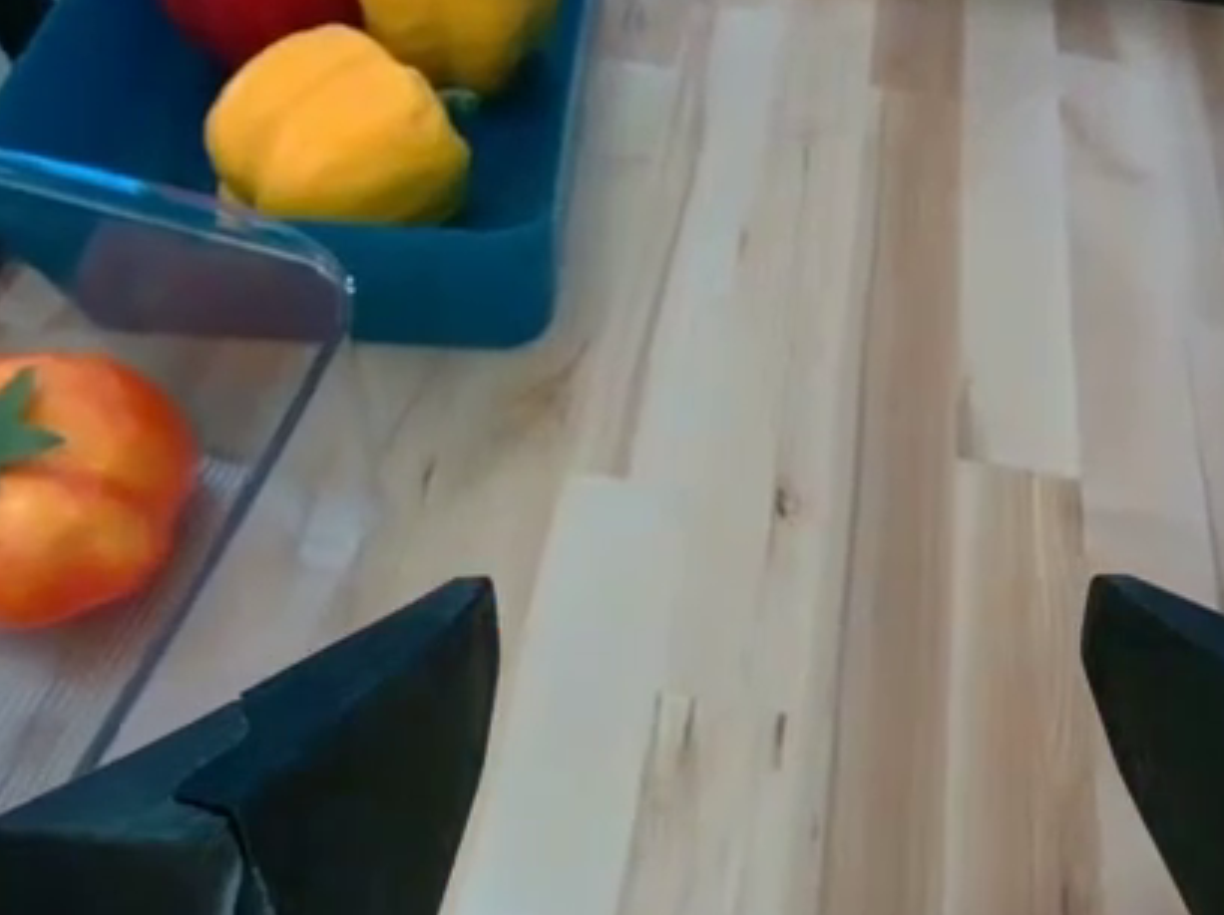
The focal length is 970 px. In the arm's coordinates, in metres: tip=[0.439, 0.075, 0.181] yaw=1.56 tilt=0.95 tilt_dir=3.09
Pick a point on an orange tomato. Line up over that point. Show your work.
Orange tomato: at (22, 485)
Where the gripper would land: (709, 912)
Offset right in the picture ≈ -0.179 m
Offset up in the picture ≈ 0.086 m
Picture right, in the arm's axes = (cos(yaw), sin(yaw)) = (cos(1.56), sin(1.56)) = (0.011, 1.000)
Picture up, in the arm's axes = (-sin(yaw), cos(yaw)) = (-1.000, 0.011)
Move = offset right * picture right + offset up * picture up = -0.179 * (0.011, 1.000) + 0.086 * (-1.000, 0.011) = (-0.088, -0.178) m
Goal = tip + move = (0.439, 0.075) + (-0.088, -0.178) = (0.351, -0.103) m
Length of the move = sqrt((-0.088)^2 + (-0.178)^2) = 0.199 m
Already lined up (within 0.02 m)? 0.199 >= 0.02, so no
